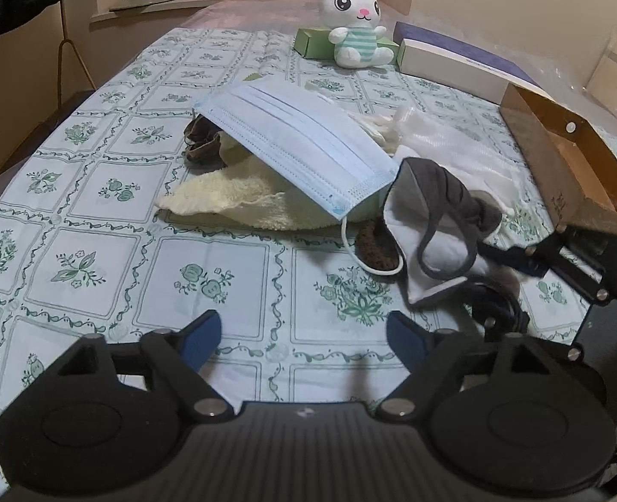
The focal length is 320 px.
Estimate the camera's range to the long white-and-purple box at x=455, y=68. Answer in a sentence.
Answer:
Looking through the camera, the long white-and-purple box at x=455, y=68 is about 48.8 centimetres away.
So how far away from us is the open cardboard box at x=545, y=146 in this picture? Answer in a sentence.
Answer:
Seen from the camera, the open cardboard box at x=545, y=146 lies at a depth of 32.8 centimetres.
For this image, determine the depth of the white cloth at x=455, y=150. Answer in a sentence.
Answer:
The camera depth at the white cloth at x=455, y=150 is 27.3 centimetres.
How far from the brown scrunchie at x=376, y=249 is the blue surgical mask at x=297, y=154? Answer in a sentence.
Answer:
The segment joining the blue surgical mask at x=297, y=154 and the brown scrunchie at x=376, y=249 has a length of 8.7 centimetres.
distance camera point x=91, y=201
Answer in a sentence.
Answer:
Relative to the camera, point x=91, y=201 sits at a depth of 23.2 centimetres.
What distance is point x=515, y=175 from the camera at? Answer in a sentence.
Answer:
In this image, the depth of point x=515, y=175 is roughly 26.8 centimetres.
How far off is point x=110, y=179 from whoever took this picture? Answer in a sentence.
Answer:
The estimated depth of point x=110, y=179 from the camera is 25.2 centimetres.
